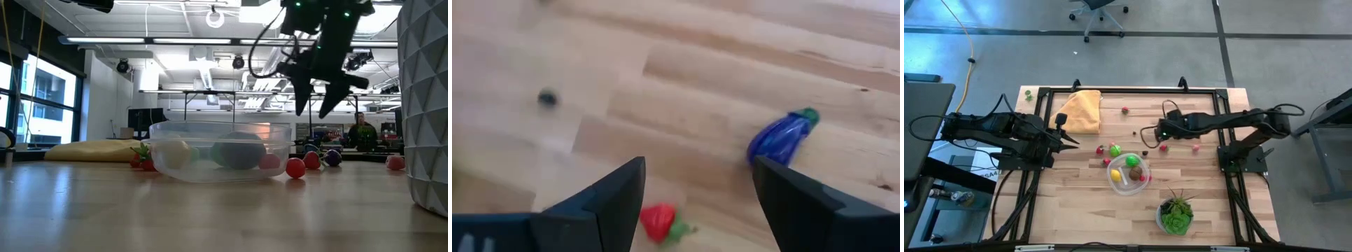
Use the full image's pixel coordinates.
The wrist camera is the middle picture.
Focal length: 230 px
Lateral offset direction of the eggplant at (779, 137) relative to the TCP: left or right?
right

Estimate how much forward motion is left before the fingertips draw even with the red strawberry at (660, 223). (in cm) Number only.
4

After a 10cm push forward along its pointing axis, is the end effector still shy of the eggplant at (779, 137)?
No.

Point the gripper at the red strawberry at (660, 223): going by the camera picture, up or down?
down

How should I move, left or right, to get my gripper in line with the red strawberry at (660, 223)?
left

